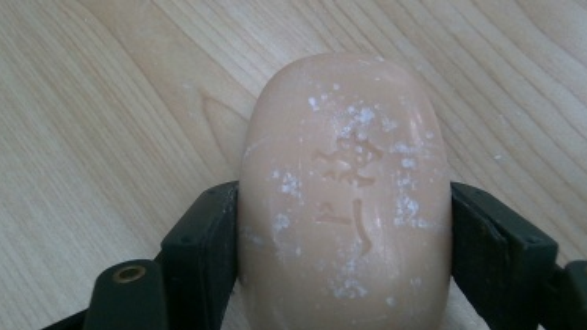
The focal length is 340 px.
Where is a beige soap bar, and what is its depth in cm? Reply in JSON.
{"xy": [345, 200], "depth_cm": 7.1}
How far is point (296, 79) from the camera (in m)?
0.081
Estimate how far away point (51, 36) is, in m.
0.123
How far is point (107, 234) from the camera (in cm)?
10.7
